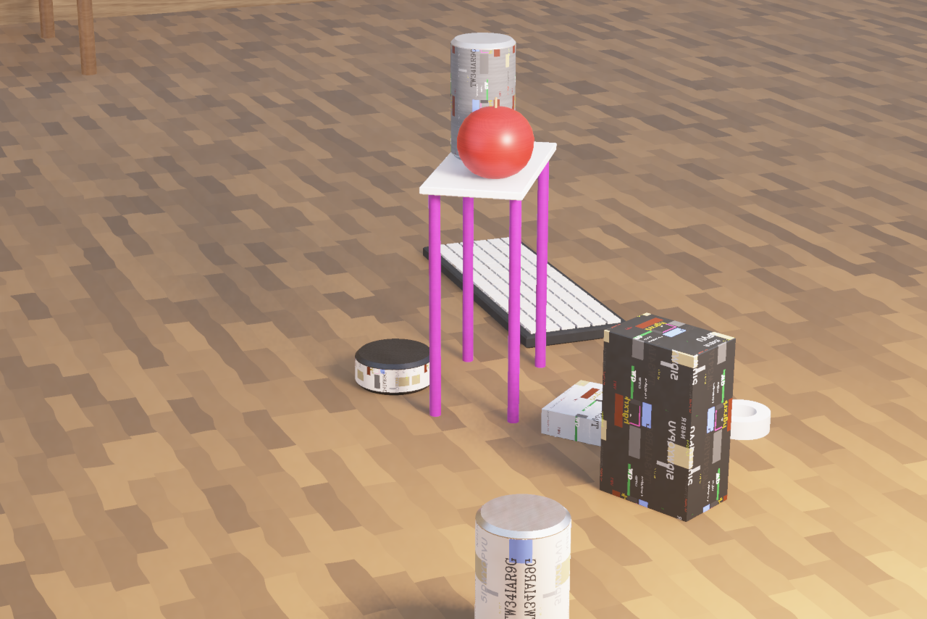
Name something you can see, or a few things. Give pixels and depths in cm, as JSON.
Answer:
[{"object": "keyboard", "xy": [563, 293], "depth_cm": 218.6}]

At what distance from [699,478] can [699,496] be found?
0.058 feet

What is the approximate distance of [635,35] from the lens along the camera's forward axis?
3764 millimetres

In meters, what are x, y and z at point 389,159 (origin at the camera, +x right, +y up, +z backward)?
(-0.114, 0.233, -2.838)

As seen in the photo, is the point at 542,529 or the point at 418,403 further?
the point at 418,403

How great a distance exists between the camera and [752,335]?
210.3 centimetres

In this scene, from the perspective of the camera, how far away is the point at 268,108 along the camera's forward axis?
10.355 feet

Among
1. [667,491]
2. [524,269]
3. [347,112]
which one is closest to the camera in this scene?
[667,491]

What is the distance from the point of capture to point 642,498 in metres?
1.676

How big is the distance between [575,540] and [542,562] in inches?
8.86

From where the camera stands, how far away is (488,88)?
72.35 inches

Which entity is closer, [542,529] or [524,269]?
[542,529]

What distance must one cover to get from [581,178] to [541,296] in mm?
782

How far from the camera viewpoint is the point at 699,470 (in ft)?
5.393

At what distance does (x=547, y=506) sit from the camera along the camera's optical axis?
1426mm

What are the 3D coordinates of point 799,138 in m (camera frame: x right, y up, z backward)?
(0.544, 0.276, -2.961)

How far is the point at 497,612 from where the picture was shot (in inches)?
55.51

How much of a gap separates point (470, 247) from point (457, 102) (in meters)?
0.188
